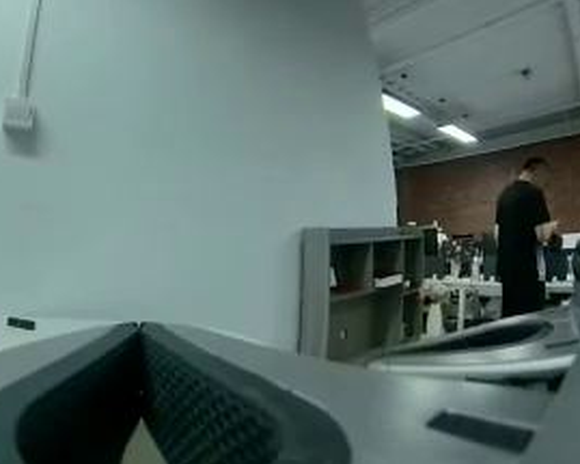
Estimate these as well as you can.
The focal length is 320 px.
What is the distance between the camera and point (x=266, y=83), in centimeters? about 131.4 centimeters
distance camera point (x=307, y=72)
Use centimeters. about 151.1 centimeters
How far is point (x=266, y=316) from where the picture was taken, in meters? about 1.315 meters
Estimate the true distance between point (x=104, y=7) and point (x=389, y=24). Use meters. about 2.442 meters
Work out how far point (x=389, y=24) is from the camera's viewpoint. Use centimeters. about 252.7 centimeters
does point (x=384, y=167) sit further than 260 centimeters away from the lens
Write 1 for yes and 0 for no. 0
